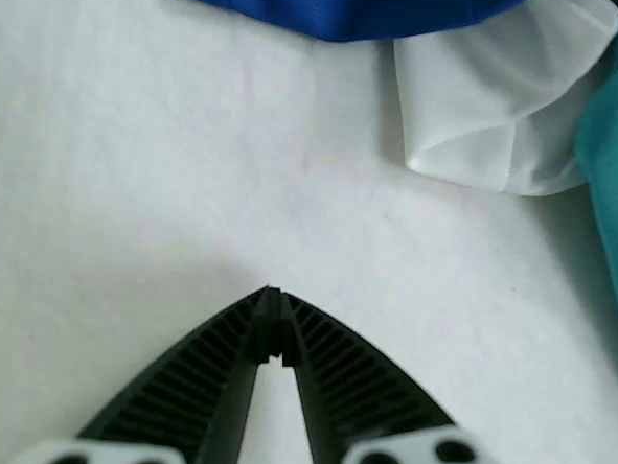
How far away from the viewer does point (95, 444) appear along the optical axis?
0.249 feet

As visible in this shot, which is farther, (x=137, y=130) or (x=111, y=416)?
(x=137, y=130)

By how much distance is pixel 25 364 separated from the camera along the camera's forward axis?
145 millimetres

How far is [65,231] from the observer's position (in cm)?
15.2

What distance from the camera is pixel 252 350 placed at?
11.5cm

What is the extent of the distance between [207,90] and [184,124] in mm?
15

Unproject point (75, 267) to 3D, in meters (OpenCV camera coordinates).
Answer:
(-0.075, 0.011, 0.152)

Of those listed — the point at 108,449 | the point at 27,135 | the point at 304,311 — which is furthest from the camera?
the point at 27,135

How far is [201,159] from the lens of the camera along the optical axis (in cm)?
16.8

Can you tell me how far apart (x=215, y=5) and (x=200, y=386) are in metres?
0.134

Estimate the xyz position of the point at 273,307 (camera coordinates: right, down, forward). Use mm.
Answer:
(-10, 21, 128)

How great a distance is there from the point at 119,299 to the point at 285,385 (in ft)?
0.206

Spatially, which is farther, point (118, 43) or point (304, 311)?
point (118, 43)

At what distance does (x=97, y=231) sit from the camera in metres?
0.155

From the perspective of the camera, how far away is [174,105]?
167mm

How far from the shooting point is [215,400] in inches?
3.61

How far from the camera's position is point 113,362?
151 mm

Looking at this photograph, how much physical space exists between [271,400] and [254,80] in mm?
115

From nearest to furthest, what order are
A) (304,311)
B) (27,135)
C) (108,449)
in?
1. (108,449)
2. (304,311)
3. (27,135)

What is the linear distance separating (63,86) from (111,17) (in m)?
0.030

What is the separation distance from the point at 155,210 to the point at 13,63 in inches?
2.56

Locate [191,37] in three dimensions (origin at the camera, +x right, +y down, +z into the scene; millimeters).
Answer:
(-42, -69, 169)
